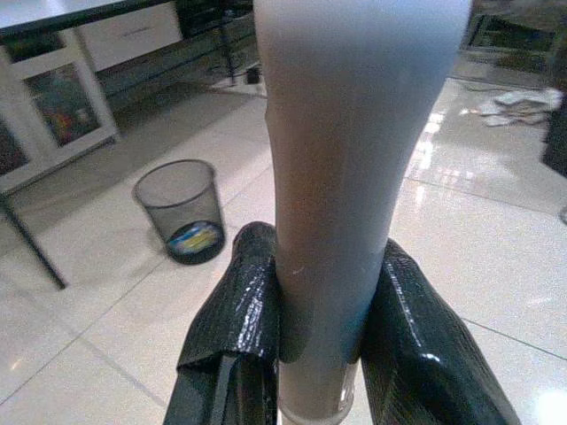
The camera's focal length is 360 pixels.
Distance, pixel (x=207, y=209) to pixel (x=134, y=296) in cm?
31.1 cm or so.
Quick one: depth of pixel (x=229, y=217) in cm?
121.2 cm, roughly.
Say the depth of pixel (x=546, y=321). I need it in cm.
Looks like 84.1 cm.
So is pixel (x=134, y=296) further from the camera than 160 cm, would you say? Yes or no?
No.
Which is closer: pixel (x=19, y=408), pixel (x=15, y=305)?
The closer one is pixel (x=19, y=408).
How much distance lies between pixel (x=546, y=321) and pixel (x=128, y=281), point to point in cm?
107.2 cm or so.
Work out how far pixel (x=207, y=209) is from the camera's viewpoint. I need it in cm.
Around 98.7 cm.
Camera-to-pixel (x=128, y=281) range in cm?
103.3 cm from the camera.
